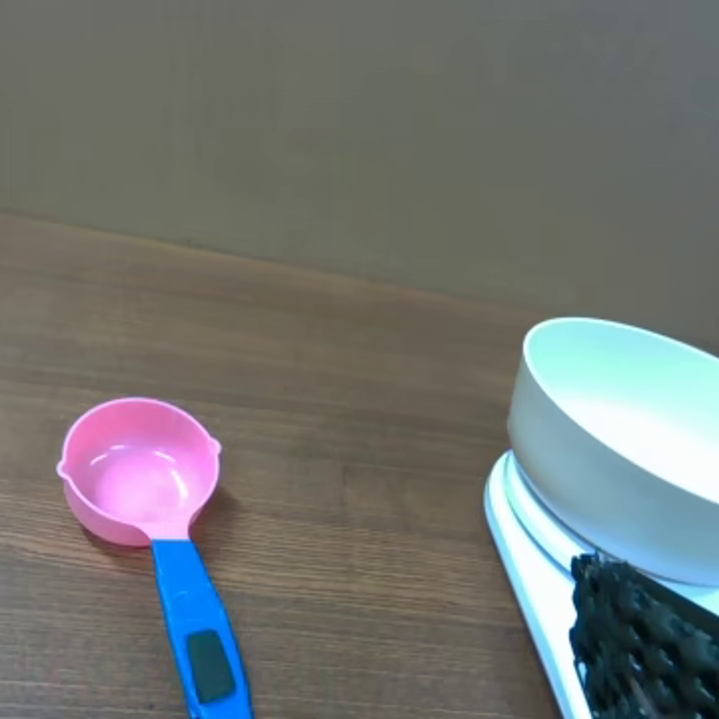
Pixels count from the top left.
Input: Would the white scale at (538, 546) have to move rightward in the picture to reach its centre?
Output: No.
Input: Seen through the front of a slide of this image, which side holds the white bowl at (712, 438), left or right?
Output: Right.
